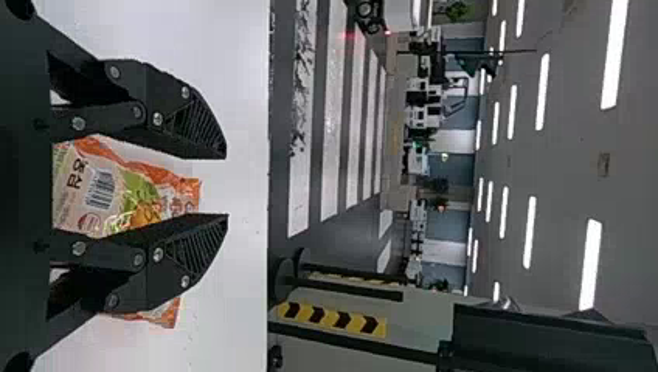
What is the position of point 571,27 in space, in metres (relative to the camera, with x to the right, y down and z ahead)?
(3.263, -2.167, 4.588)

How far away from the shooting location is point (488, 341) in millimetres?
1413

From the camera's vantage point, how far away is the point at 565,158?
14.681ft

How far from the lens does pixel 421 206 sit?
12.04 m

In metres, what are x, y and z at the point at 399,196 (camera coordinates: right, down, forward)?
(1.300, 0.230, 6.719)

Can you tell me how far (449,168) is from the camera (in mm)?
12098

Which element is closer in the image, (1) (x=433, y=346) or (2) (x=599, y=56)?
(1) (x=433, y=346)

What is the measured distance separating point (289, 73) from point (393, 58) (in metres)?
4.47

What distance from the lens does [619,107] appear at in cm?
321.8

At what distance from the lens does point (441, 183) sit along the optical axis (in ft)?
40.02

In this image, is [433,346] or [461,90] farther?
[461,90]

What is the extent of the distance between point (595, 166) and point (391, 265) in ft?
21.11

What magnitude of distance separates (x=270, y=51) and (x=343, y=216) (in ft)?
7.73

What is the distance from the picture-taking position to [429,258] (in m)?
12.59

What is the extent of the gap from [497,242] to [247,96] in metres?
8.96

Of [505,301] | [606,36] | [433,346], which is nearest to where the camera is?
[505,301]

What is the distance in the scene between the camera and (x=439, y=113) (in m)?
9.39

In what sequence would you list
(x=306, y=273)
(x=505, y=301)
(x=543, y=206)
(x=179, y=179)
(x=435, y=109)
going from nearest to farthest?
(x=179, y=179) < (x=505, y=301) < (x=306, y=273) < (x=543, y=206) < (x=435, y=109)

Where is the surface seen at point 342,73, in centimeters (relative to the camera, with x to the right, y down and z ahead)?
(8.5, -119.0, 360.8)

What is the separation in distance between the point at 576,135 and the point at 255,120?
15.847 ft

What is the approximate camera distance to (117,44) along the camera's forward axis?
330 mm

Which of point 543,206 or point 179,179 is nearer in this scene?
point 179,179

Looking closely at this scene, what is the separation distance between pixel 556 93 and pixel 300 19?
14.436 ft
